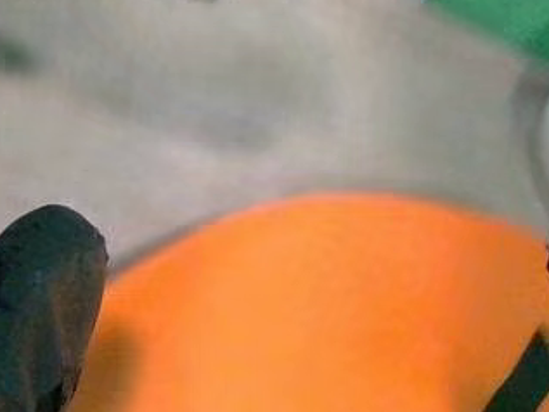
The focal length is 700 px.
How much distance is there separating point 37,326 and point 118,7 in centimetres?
16.3

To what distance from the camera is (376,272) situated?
209 millimetres

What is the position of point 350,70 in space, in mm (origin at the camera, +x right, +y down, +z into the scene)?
(29, -51, 260)

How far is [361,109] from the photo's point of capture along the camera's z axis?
0.834 feet

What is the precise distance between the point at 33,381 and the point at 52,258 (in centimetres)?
1.6

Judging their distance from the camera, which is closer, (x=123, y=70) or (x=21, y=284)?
(x=21, y=284)

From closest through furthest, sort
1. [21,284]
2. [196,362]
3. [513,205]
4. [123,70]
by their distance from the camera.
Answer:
[21,284]
[196,362]
[123,70]
[513,205]

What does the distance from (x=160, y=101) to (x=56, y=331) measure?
0.137 metres

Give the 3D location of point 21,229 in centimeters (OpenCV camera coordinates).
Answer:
(-3.2, 0.3, 8.9)

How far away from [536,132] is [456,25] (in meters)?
0.059

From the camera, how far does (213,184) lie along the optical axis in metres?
0.205

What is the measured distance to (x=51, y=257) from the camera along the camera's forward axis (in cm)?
8.4

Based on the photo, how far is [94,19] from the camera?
0.212m

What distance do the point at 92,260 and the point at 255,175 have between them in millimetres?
121

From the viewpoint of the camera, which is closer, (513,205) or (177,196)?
(177,196)

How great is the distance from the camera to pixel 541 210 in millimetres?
282

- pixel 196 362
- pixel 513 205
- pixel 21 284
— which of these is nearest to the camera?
pixel 21 284

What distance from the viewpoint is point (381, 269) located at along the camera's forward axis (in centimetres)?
21.1

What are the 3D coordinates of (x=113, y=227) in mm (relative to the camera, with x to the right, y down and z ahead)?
(-42, 5, 183)

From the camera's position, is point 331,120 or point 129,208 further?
point 331,120

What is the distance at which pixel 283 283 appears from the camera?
19.0cm

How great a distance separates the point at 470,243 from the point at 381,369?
0.058 m

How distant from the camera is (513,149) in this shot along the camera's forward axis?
0.290 meters
